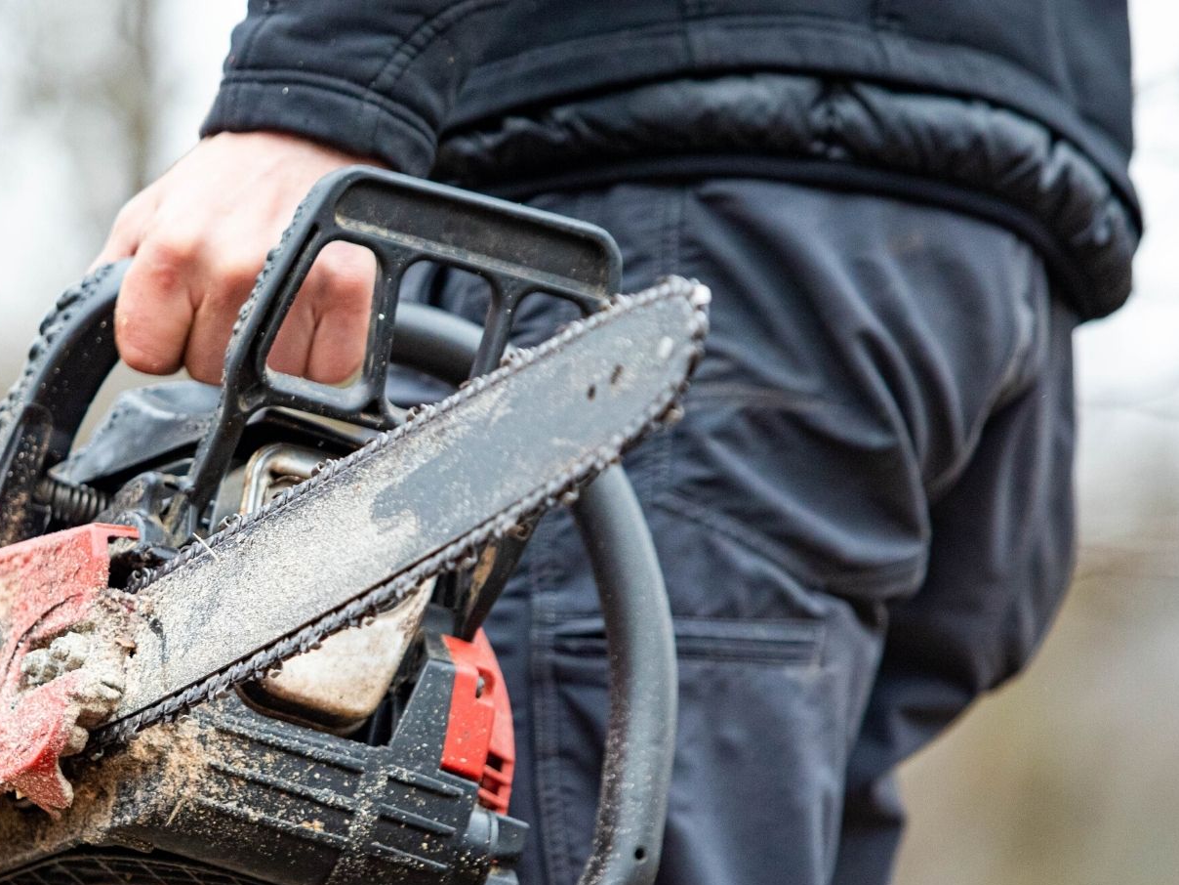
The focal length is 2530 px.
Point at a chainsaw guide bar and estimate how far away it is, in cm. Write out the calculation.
Location: (404, 503)
Edge pixels: (106, 723), (702, 317)
Size in the image = sqrt((702 - 106)^2 + (723 - 317)^2) = 721 px
Physical size: about 25.2 cm
Distance from the camera = focal length * physical size / size in the image = 2530 * 25.2 / 721 = 88.4 cm
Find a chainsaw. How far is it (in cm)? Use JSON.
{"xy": [273, 641], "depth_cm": 90.2}
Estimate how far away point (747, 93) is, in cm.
110.4
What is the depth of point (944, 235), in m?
1.148
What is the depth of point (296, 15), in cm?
105.1
